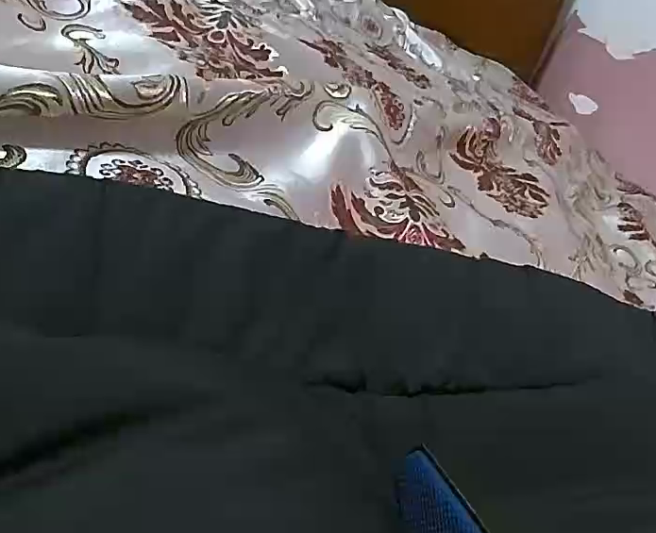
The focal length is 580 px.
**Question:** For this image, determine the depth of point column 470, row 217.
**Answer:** Approximately 47.9 cm.

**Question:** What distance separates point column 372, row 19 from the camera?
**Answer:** Close to 112.2 cm.

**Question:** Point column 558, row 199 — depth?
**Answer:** Maybe 69.9 cm.

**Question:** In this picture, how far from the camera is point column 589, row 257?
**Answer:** 60.6 cm or so.

